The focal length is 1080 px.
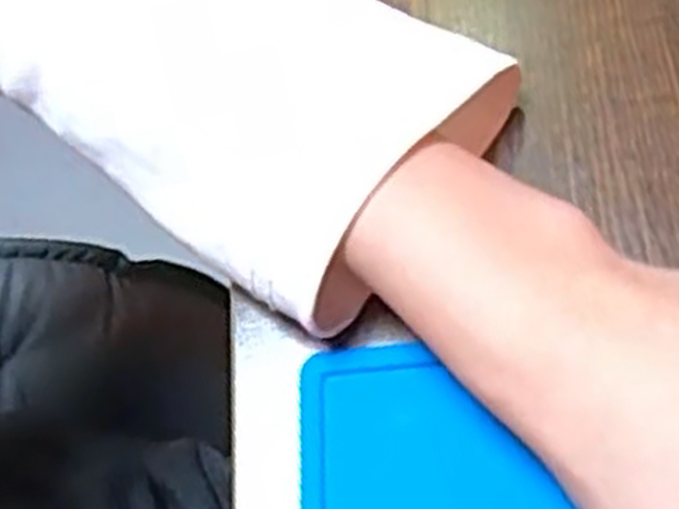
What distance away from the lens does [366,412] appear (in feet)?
0.90

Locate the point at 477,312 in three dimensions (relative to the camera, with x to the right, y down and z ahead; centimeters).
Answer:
(2.9, 1.2, 22.7)

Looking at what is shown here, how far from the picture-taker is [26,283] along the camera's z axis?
21.55 inches

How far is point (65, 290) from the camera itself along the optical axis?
1.826 feet

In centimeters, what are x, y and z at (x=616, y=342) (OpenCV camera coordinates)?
(5.7, 1.8, 22.0)

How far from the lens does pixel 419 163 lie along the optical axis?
0.803 ft

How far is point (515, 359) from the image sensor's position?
0.738ft

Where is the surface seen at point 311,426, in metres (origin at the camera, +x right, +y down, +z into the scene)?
(-0.006, 0.042, 0.277)

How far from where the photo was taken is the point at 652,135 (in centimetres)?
28.6

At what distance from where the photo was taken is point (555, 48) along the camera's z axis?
299 mm

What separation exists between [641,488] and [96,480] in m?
0.31

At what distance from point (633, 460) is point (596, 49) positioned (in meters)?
0.13

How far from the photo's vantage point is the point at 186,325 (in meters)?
0.59

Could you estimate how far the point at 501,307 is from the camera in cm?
22.6

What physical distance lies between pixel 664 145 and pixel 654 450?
102 mm
